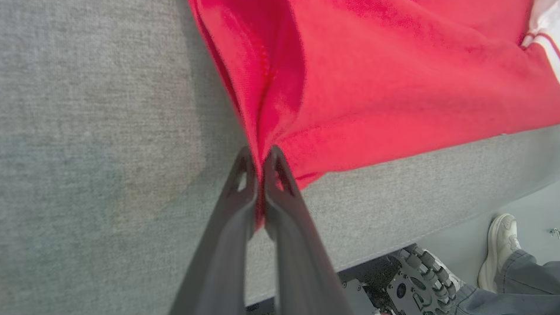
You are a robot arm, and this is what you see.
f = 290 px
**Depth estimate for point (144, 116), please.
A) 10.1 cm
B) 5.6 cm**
A

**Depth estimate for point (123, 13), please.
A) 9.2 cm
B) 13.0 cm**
A

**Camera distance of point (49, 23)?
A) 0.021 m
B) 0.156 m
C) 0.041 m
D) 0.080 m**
D

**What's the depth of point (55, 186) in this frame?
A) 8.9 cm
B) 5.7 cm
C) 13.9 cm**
A

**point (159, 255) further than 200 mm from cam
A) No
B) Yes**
A

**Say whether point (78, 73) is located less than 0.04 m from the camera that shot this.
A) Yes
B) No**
B

